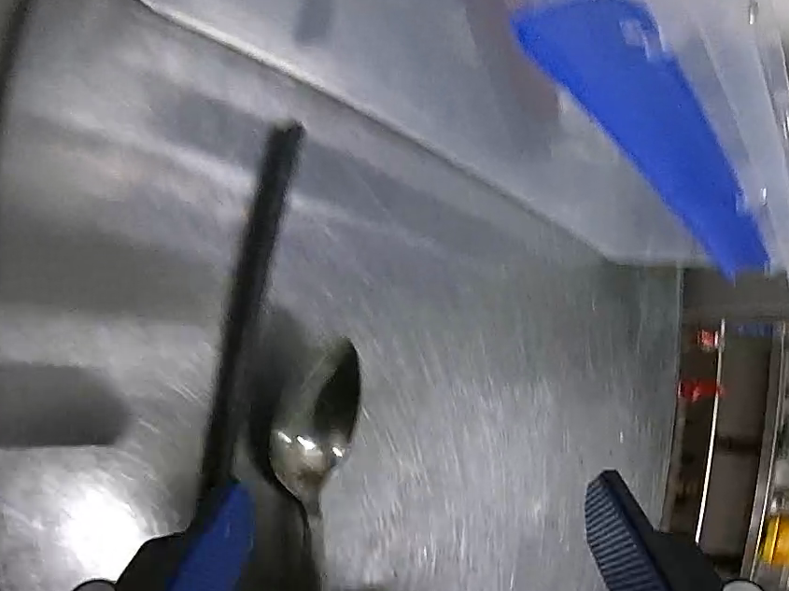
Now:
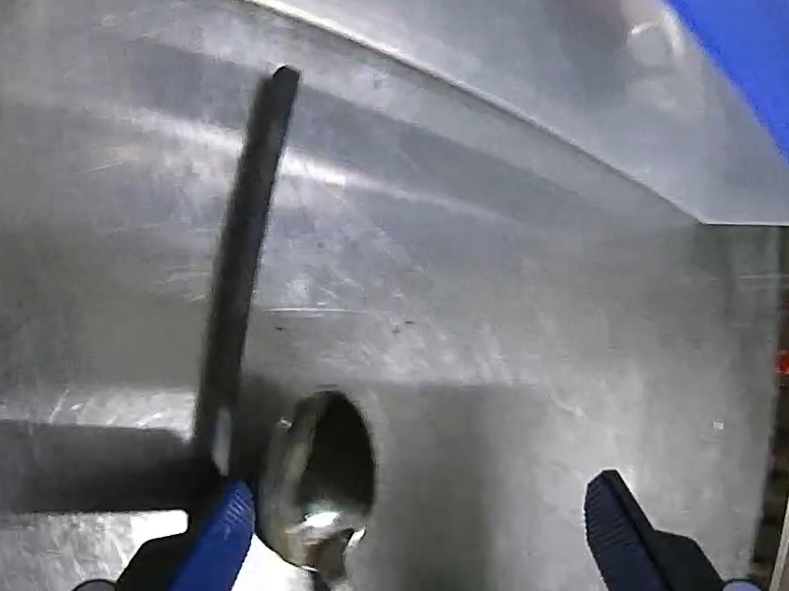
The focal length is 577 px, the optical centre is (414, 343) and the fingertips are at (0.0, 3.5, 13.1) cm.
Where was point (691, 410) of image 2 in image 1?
[598, 423]
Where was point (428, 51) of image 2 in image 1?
[398, 111]
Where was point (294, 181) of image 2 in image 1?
[293, 212]
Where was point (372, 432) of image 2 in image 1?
[361, 391]
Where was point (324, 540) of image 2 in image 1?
[322, 468]
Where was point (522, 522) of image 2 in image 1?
[453, 505]
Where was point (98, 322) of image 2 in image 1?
[142, 313]
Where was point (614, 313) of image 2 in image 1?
[532, 334]
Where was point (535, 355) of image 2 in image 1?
[466, 364]
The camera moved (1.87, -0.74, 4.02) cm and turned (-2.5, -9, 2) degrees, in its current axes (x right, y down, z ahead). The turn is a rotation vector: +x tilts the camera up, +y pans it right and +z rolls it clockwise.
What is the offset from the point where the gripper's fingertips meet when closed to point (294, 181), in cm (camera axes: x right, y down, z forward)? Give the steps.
Match in image 1: (293, 212)
Lens distortion: small
With the camera's turn undone = (293, 212) rotated by (2.5, 9, -2) degrees = (380, 191)
Disparity in x = 380 - 294 = 86 px
Pixels from centre = 380 - 414 = -34 px
Depth = (focal length * move right - pixels from centre * move ahead) / disparity = (577 * 1.87 - (-34) * 4.02) / 86 = (1078.99 - (-136.68)) / 86 = 1215.67 / 86 = 14.1 cm
Right of the camera: about -3.1 cm
Down from the camera: about -4.2 cm
Offset = (right, down, depth) - fingertips = (-3.1, -4.2, 14.1) - (0.0, 3.5, 13.1) = (-3.1, -7.7, 1.0) cm
Would closing now pinch that exact spot? no
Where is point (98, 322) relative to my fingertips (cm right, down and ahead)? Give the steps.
Match in image 1: (142, 313)
Lens distortion: significant, but it mostly cancels in the depth
With the camera's turn undone = (142, 313) rotated by (2.5, 9, -2) degrees = (244, 298)
Disparity in x = 244 - 98 = 146 px
Pixels from centre = 244 - 414 = -170 px
Depth = (focal length * move right - pixels from centre * move ahead) / disparity = (577 * 1.87 - (-170) * 4.02) / 146 = (1078.99 - (-683.4)) / 146 = 1762.39 / 146 = 12.1 cm
Right of the camera: about -7.4 cm
Down from the camera: about -0.5 cm
Offset = (right, down, depth) - fingertips = (-7.4, -0.5, 12.1) - (0.0, 3.5, 13.1) = (-7.4, -4.0, -1.0) cm
Would closing now pinch that exact spot? no
